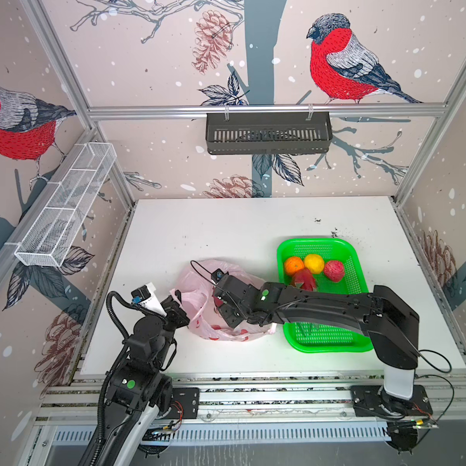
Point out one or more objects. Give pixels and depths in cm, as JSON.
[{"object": "aluminium mounting rail", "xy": [58, 400], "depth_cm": 76.6}]
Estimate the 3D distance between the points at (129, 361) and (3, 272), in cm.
33.0
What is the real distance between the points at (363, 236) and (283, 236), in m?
0.316
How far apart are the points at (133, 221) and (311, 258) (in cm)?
74.6
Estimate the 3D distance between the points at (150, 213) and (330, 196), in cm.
81.4
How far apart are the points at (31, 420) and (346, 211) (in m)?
1.238
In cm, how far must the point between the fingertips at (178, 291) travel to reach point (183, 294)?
1.7
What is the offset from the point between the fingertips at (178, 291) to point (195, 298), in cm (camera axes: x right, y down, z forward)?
4.7, 2.0, 0.8
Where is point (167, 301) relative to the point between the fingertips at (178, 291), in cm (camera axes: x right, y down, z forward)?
-0.8, 0.7, -7.7
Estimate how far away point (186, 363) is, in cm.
82.2
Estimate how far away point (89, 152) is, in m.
0.937
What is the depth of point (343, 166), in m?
1.180
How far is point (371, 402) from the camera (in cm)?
73.7
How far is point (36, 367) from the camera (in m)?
0.740
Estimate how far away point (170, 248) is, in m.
1.098
